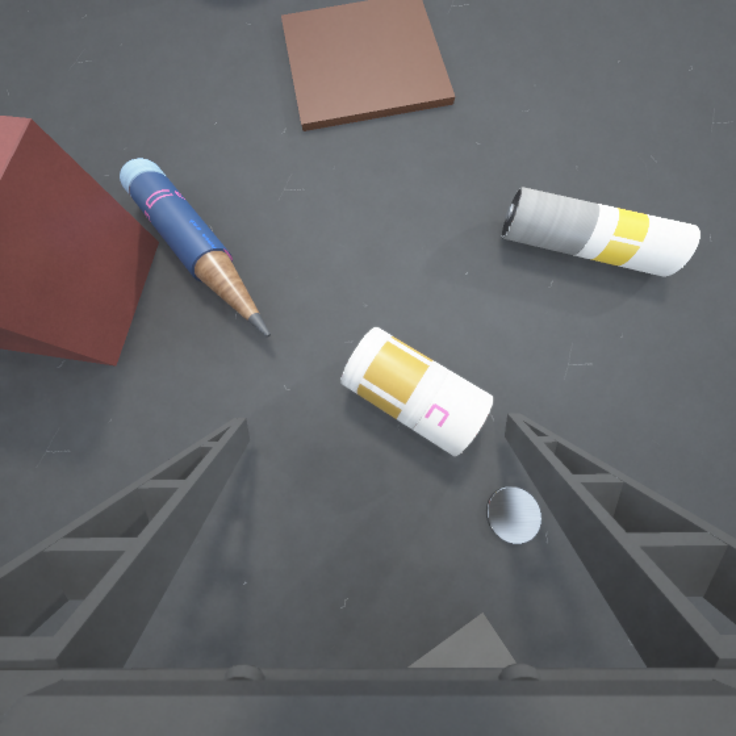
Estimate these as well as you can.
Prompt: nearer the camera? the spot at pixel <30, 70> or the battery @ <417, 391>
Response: the battery @ <417, 391>

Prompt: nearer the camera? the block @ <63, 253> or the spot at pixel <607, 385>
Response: the block @ <63, 253>

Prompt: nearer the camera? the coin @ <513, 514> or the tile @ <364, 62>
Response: the coin

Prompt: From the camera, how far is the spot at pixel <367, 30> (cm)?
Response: approx. 18.5cm

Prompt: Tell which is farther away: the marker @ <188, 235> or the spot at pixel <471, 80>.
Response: the spot at pixel <471, 80>

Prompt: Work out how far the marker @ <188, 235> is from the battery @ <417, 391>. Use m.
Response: approx. 0.113m

